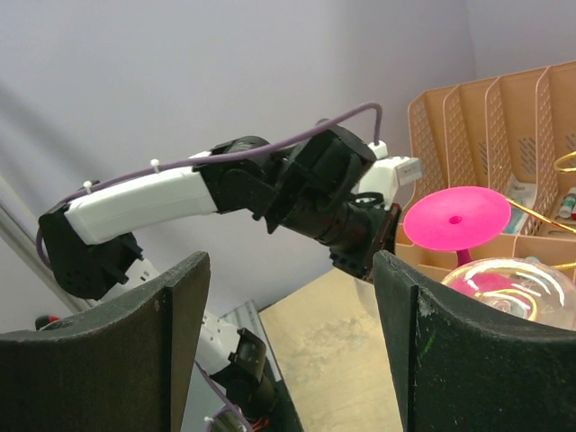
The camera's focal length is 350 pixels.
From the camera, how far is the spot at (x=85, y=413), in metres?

0.065 metres

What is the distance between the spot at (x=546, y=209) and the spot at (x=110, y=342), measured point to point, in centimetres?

79.6 centimetres

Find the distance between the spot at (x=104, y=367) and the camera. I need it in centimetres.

6.7 centimetres

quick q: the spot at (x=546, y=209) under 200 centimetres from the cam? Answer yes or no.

yes

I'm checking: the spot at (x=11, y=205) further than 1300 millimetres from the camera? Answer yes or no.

no

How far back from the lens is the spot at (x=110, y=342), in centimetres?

7.0 centimetres

